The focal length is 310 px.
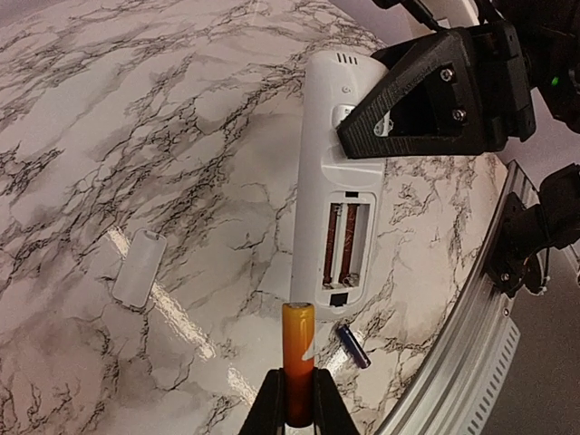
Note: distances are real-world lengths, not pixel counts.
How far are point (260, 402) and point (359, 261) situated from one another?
0.329ft

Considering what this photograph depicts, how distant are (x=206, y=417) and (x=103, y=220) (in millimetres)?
175

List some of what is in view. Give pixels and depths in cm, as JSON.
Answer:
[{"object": "orange-copper battery", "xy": [298, 348], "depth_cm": 8.9}, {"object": "thin plain white strip", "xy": [139, 265], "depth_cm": 21.6}, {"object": "remote", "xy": [337, 171], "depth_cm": 13.8}, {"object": "black battery", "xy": [352, 344], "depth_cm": 24.2}]

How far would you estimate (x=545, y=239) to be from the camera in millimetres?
315

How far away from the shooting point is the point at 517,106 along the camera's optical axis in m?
0.116

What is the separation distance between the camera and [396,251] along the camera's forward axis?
0.305m

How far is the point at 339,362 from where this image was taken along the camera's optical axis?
0.783 feet

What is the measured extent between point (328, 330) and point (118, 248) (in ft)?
0.609

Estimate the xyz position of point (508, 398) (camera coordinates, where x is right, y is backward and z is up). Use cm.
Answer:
(26.8, -27.7, -21.9)

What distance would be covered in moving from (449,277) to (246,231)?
0.231 meters

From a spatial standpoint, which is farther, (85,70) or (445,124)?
(85,70)

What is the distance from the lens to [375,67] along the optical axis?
5.12 inches

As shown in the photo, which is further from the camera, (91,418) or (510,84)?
(91,418)

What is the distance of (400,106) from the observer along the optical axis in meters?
0.164

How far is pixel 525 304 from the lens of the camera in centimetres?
34.7

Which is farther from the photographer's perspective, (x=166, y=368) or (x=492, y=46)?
(x=166, y=368)

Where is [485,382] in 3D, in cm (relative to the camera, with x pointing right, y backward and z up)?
(22.0, -27.5, -18.4)

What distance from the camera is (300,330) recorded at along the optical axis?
3.53 inches
